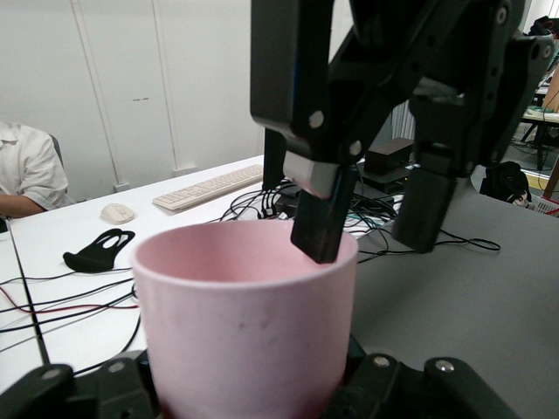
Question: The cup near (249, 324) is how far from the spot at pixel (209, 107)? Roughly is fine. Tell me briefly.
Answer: approx 244 cm

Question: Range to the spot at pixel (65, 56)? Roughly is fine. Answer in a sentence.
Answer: That's 171 cm.

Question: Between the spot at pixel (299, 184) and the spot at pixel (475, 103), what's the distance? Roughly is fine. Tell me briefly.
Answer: Just about 10 cm.

